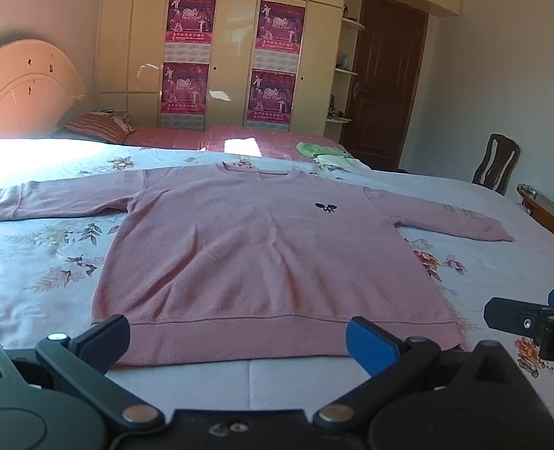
The headboard near (11,93) — depth? around 1.13 m
If you measured straight from the wardrobe near (230,48) to the striped pillow near (98,127) with a ruler, what would you get? around 1.33 m
If I'm looking through this camera, how far away is the wooden chair near (496,162)? around 2.35 m
Find which of the wardrobe near (230,48) and the pink bed near (230,138) lies farther from the camera. the wardrobe
Figure out whether pixel (324,133) or the small pink sweater near (248,258) is nearer the camera. the small pink sweater near (248,258)
Determine the distance from the floral bedsheet near (2,276) to the small pink sweater near (248,258). around 0.35 m
